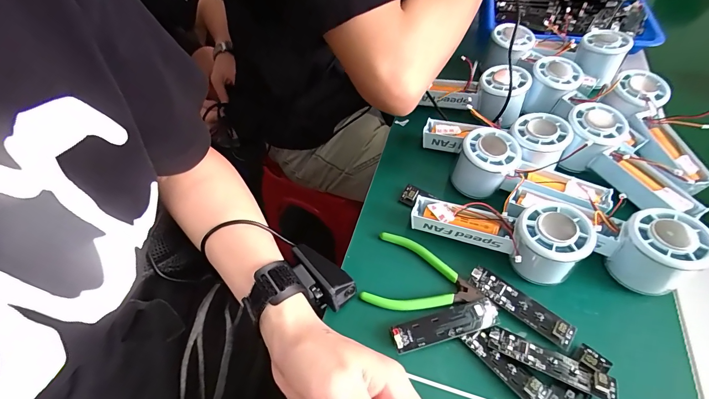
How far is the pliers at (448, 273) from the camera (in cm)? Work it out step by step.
Opposite edges: (359, 295), (483, 296)
True size parallel to the image plane ≈ 11.8 cm
Apparent size = √((483 − 359)² + (296 − 295)²) = 124 px
Focal length ≈ 330 px
Depth = focal length × true size / apparent size = 330 × 11.8 / 124 = 31.4 cm
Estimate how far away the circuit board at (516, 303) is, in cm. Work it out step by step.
Opposite edges: (470, 272), (572, 340)
True size parallel to the image plane ≈ 10.8 cm
Apparent size = √((572 − 470)² + (340 − 272)²) = 123 px
Depth = focal length × true size / apparent size = 330 × 10.8 / 123 = 29.0 cm
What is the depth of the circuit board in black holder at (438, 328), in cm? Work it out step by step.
Opposite edges: (394, 341), (497, 308)
True size parallel to the image plane ≈ 9.4 cm
Apparent size = √((497 − 394)² + (341 − 308)²) = 108 px
Depth = focal length × true size / apparent size = 330 × 9.4 / 108 = 28.7 cm
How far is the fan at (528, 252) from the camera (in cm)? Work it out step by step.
Opposite edges: (411, 228), (597, 235)
True size parallel to the image plane ≈ 17.8 cm
Apparent size = √((597 − 411)² + (235 − 228)²) = 186 px
Depth = focal length × true size / apparent size = 330 × 17.8 / 186 = 31.6 cm
